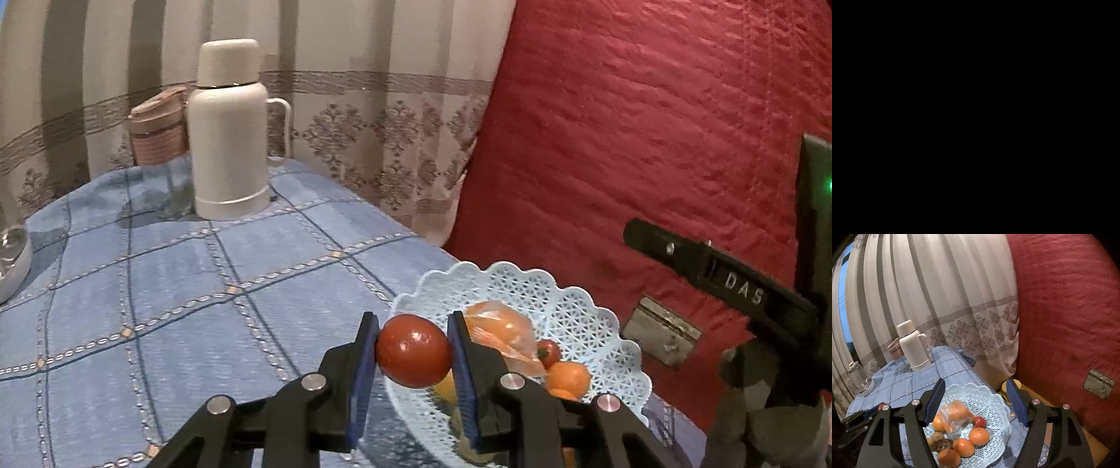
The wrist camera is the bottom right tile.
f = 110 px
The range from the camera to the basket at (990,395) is 23 cm.
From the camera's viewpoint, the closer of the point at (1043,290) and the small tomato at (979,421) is the small tomato at (979,421).
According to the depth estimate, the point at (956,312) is 74 cm from the camera.
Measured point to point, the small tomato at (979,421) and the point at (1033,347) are 89 cm apart.
